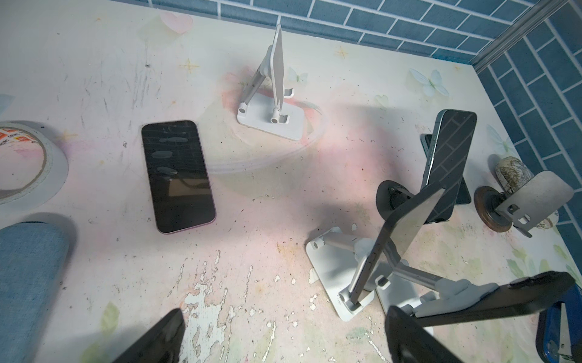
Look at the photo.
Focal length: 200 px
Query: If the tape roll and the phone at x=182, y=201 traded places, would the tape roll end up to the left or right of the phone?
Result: right
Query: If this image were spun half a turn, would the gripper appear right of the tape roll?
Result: no
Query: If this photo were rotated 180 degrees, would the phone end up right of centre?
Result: yes
